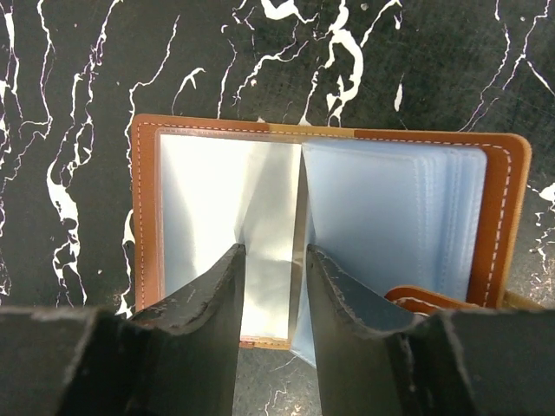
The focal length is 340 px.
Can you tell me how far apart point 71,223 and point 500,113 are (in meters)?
0.214

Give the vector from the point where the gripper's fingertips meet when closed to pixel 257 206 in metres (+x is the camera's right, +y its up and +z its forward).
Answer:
(-0.008, 0.022, -0.001)

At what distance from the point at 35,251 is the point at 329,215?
17.8cm

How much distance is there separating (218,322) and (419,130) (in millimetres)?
106

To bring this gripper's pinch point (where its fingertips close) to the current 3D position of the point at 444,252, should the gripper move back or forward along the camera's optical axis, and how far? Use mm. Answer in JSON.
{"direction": "back", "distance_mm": 20}

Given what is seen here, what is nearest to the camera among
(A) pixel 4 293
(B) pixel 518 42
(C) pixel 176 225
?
(B) pixel 518 42

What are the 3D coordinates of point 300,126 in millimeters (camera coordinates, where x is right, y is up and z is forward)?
(8, 36, 145)

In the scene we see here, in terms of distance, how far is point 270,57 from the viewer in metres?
0.145

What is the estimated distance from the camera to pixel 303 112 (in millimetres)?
145

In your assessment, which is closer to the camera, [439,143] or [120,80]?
[439,143]

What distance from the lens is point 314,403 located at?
0.170 metres

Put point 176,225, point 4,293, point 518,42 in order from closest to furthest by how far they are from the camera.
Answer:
point 518,42, point 176,225, point 4,293

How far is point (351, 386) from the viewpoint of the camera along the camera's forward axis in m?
0.066

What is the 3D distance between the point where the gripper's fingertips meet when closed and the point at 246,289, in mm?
25

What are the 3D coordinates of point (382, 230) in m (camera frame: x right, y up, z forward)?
(0.040, -0.007, 0.132)

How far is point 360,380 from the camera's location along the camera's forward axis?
0.201 feet

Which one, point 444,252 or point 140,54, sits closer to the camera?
point 444,252

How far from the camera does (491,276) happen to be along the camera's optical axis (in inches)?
4.94

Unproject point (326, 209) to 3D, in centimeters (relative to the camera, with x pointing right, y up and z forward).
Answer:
(1.9, 0.1, 13.9)

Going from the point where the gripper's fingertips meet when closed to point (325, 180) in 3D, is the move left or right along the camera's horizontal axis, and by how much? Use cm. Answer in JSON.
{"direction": "right", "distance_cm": 2.0}

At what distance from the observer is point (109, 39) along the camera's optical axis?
16.3 cm

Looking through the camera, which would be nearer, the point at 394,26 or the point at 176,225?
the point at 394,26

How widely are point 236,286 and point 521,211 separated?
0.371 ft

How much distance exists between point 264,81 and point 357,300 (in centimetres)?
10.3

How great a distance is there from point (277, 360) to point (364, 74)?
13.8 cm

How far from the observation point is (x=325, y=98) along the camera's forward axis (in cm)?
14.2

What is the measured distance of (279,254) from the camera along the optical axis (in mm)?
153
